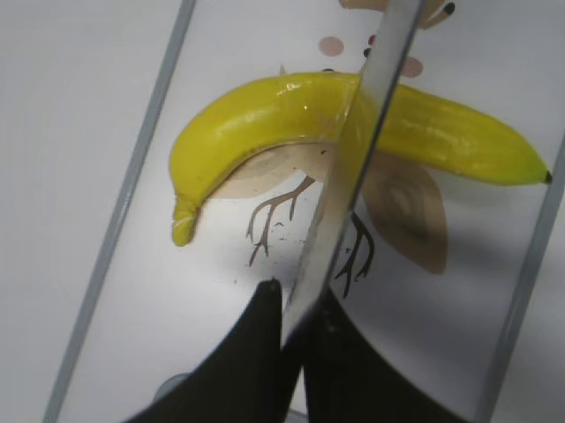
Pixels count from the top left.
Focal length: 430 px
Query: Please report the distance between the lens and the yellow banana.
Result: It's roughly 20.9 cm from the lens.
